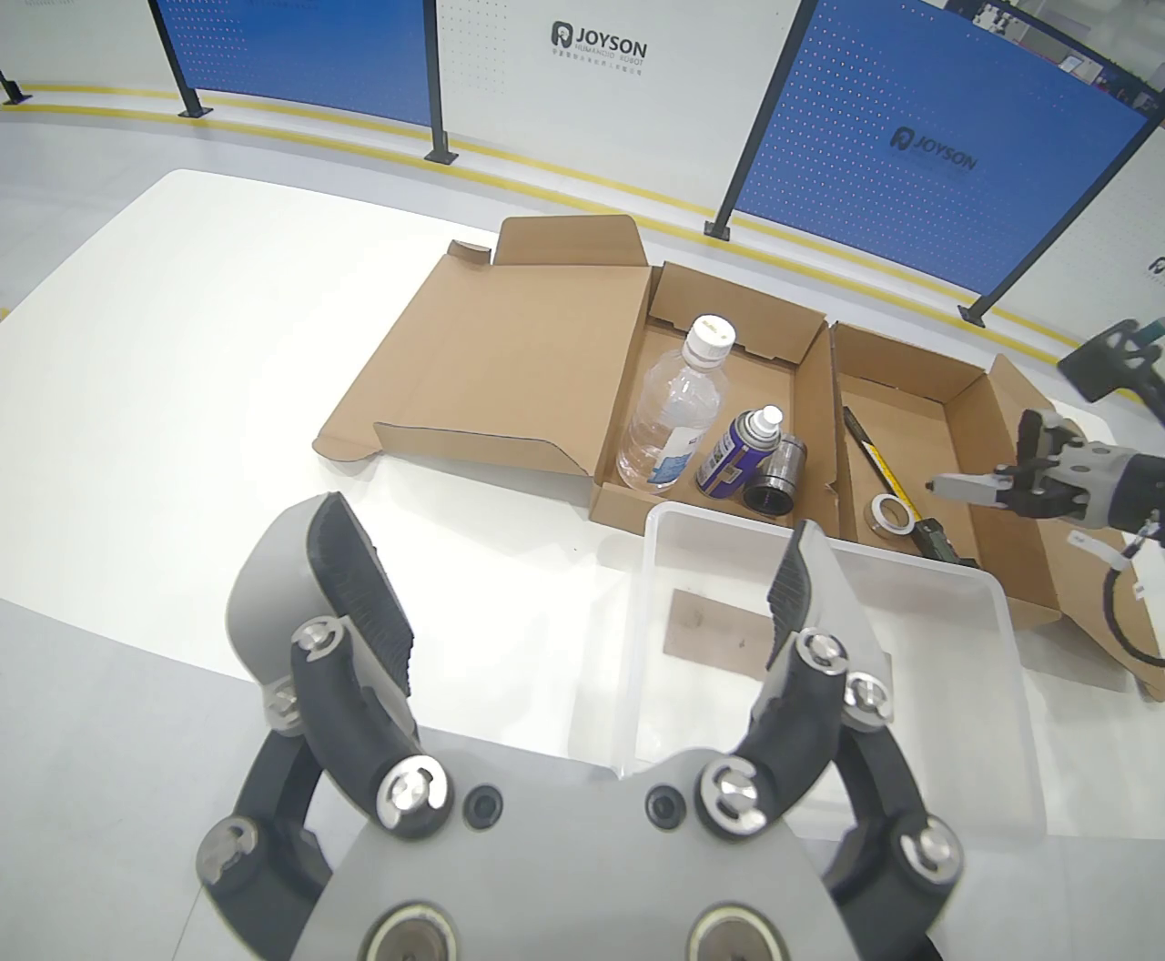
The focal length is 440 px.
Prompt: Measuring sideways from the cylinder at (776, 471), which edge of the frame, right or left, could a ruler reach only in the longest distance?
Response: Left.

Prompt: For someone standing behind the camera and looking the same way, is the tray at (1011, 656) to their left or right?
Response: Right.

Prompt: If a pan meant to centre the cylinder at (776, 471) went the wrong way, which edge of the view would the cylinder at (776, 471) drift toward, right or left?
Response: Right.

